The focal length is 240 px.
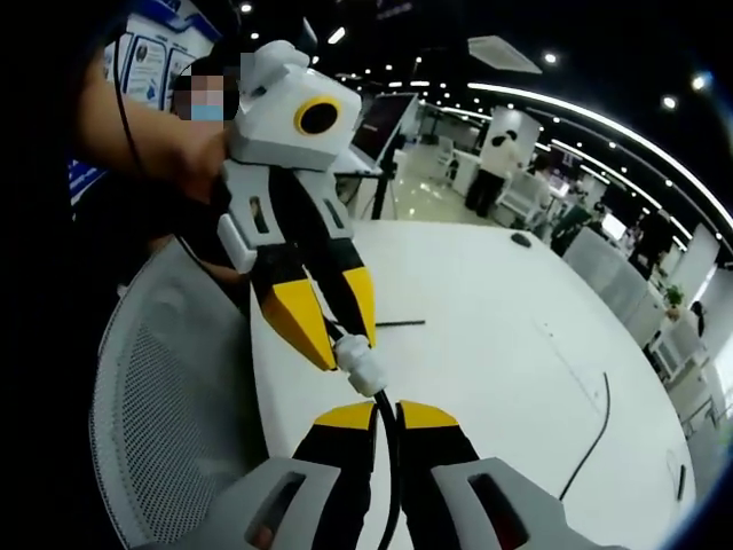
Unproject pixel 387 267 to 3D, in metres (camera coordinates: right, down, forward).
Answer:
(0.024, -0.039, 0.530)

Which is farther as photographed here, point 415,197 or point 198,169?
point 415,197

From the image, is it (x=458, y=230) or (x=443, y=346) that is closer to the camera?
(x=443, y=346)

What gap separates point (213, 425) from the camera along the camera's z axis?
194 mm

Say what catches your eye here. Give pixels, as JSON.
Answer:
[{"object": "black cable", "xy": [389, 431]}]

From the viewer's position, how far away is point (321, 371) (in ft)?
1.019

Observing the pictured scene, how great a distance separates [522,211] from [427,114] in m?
3.945

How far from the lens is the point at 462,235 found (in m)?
0.769

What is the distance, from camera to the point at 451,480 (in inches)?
1.81

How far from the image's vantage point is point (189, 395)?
0.186 metres

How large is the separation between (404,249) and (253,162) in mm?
516

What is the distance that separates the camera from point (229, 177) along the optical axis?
0.102 metres

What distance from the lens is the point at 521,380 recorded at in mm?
356

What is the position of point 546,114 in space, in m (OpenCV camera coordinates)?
(3.740, -3.771, 3.316)

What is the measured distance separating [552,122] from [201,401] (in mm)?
6631

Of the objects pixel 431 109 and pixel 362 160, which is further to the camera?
pixel 431 109

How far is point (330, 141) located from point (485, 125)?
6.255m

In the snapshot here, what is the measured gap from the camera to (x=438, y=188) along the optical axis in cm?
397.5
